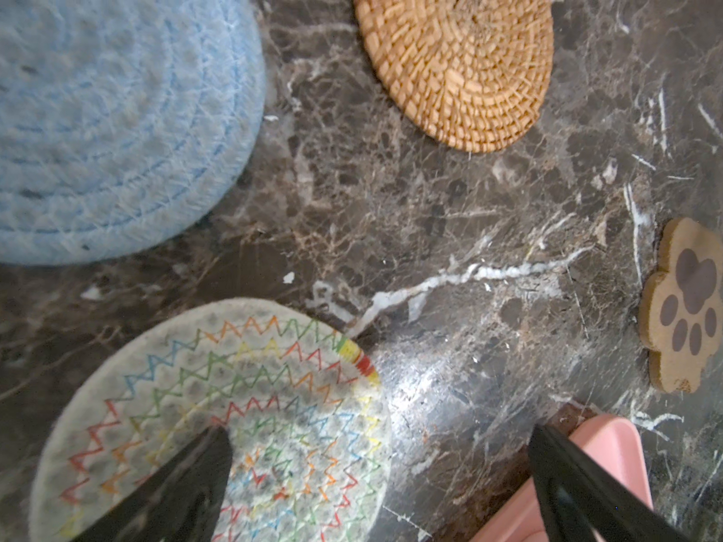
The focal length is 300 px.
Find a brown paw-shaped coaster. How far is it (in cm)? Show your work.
Position in the image: (681, 311)
Endpoints: (674, 391), (690, 218)
Size in the image = √((690 − 674)² + (391 − 218)²) = 174 px
Actual size ≈ 12.1 cm
Distance = focal length × actual size ÷ size in the image = 300 × 12.1 ÷ 174 = 20.9 cm
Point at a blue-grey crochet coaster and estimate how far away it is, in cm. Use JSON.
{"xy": [109, 96], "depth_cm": 8.1}
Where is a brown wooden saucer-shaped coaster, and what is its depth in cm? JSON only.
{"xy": [462, 57], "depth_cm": 13.0}
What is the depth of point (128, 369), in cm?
8.5
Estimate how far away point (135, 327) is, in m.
0.092
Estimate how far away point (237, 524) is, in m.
0.100
